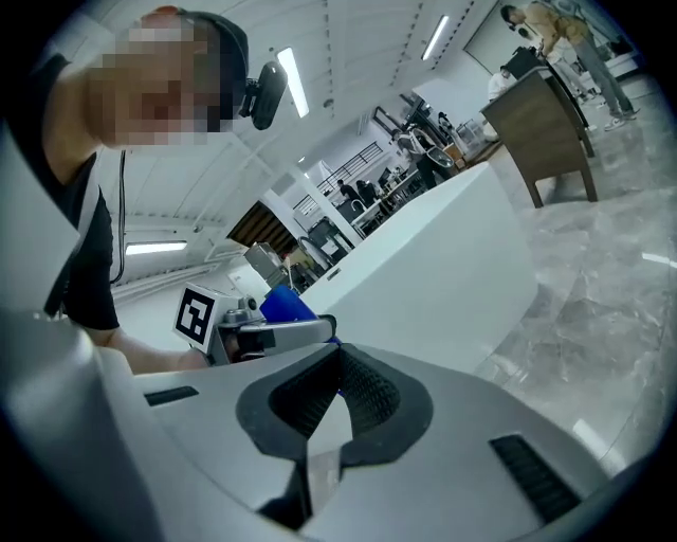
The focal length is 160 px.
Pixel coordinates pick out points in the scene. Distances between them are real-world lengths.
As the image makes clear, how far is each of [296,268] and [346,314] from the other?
9.116ft

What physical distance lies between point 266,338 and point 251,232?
15.573 ft

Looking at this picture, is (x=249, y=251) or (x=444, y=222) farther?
(x=249, y=251)

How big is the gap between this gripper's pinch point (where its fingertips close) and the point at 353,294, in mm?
291

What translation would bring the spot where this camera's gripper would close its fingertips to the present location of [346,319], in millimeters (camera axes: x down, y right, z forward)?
(85, 26, 295)

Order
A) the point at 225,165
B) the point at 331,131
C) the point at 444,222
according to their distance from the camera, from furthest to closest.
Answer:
1. the point at 331,131
2. the point at 225,165
3. the point at 444,222

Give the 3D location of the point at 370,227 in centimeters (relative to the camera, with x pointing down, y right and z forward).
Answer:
(-84.7, 68.8, 337.8)

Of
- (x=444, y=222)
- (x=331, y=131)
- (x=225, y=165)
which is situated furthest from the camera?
(x=331, y=131)

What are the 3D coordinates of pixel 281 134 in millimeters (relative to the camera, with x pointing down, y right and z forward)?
(-2456, -1069, 2407)

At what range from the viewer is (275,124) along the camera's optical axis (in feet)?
6.812

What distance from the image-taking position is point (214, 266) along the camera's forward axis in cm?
391.7

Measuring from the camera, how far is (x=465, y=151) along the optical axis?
340.6cm

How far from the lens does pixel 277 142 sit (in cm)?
250.9

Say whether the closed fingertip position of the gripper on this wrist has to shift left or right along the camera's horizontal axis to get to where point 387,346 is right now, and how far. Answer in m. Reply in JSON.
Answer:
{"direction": "right", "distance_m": 0.146}

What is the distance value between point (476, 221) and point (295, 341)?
20.91 inches

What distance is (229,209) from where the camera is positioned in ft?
10.259

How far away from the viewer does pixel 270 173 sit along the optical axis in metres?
2.921

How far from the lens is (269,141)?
7.129ft

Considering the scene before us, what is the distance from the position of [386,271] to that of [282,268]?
368.5 cm

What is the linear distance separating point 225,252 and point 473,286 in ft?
17.261

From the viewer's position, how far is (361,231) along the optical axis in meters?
3.192

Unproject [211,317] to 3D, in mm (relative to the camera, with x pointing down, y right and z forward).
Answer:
(51, -127, 130)

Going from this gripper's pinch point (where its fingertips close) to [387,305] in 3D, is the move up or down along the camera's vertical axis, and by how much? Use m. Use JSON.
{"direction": "down", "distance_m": 0.050}

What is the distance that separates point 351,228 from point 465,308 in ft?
9.503

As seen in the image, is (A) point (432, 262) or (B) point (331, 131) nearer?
(A) point (432, 262)

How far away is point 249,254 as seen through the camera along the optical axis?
3630 millimetres

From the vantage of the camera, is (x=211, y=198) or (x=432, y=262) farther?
(x=211, y=198)
